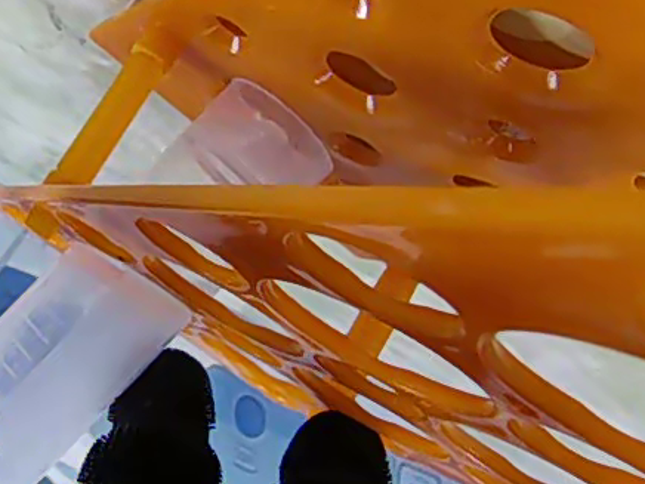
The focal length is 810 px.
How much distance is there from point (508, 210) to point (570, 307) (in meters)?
0.012

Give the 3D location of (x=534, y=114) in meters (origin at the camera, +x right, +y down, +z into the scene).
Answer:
(0.029, -0.019, 0.132)

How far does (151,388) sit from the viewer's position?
15.0cm

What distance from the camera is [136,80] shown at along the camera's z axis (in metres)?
0.160

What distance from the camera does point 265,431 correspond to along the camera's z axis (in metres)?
0.606

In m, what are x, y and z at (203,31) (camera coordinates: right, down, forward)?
(-0.023, -0.040, 0.155)

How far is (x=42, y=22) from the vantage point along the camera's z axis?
0.206 metres

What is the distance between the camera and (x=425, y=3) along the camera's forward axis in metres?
0.119

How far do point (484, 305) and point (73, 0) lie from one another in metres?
0.146

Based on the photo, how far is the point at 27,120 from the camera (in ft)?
1.037

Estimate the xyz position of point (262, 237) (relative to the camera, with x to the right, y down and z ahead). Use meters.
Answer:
(-0.007, -0.001, 0.088)

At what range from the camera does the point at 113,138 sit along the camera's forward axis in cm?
15.8

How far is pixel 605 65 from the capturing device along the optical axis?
116 millimetres

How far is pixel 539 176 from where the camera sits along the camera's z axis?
0.482 ft
